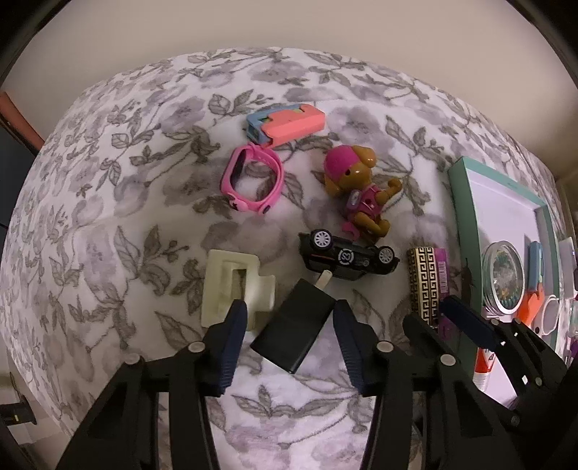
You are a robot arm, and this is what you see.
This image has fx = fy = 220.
distance camera pixel (156, 337)
A: 8.4 cm
B: 15.1 cm
B
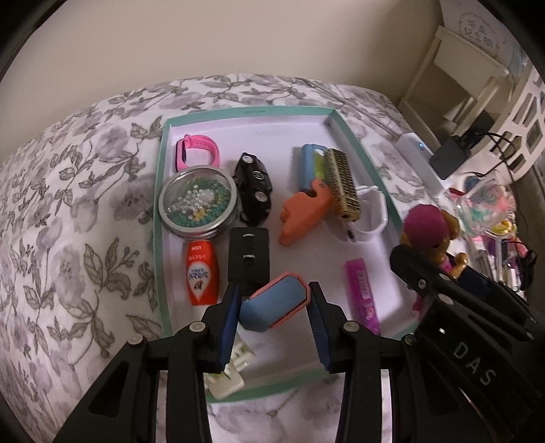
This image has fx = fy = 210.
distance camera pixel (422, 211)
A: 10.7 cm
B: 2.0 cm
C: 6.2 cm
D: 3.5 cm
A
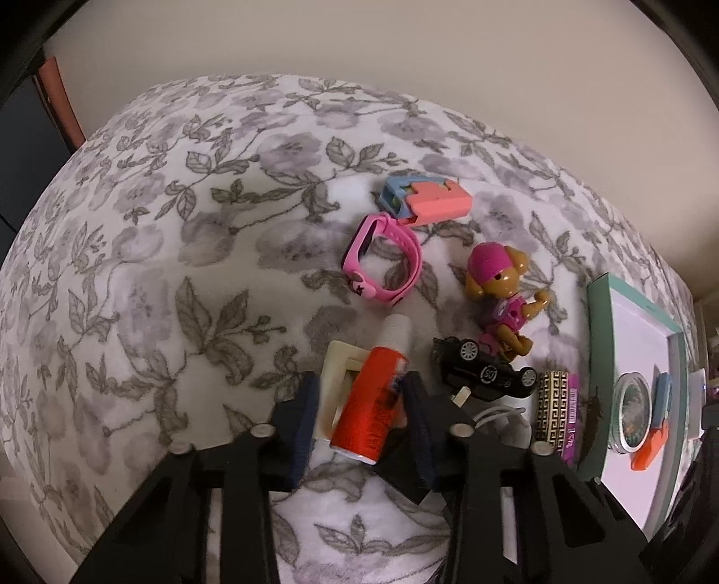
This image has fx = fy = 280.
distance camera pixel (297, 202)
A: 54.6 cm
B: 33.4 cm
C: 89.1 cm
D: 20.5 cm
D
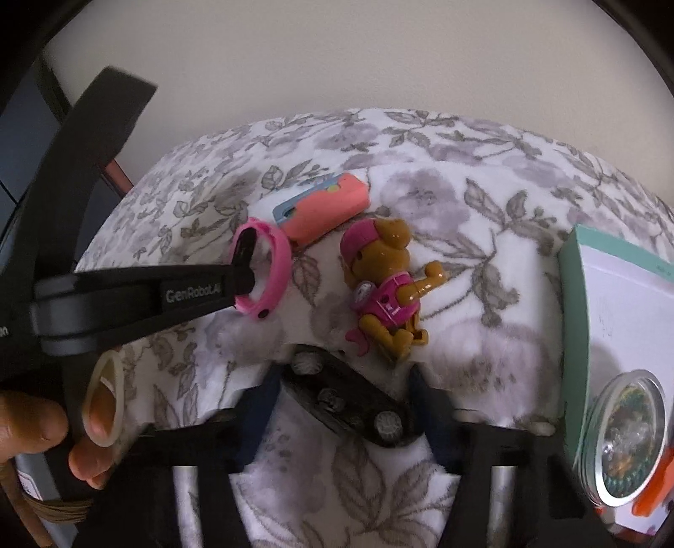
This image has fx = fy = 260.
distance camera pixel (290, 211)
A: 4.4 cm
B: 8.9 cm
C: 18.2 cm
D: 37.0 cm
C
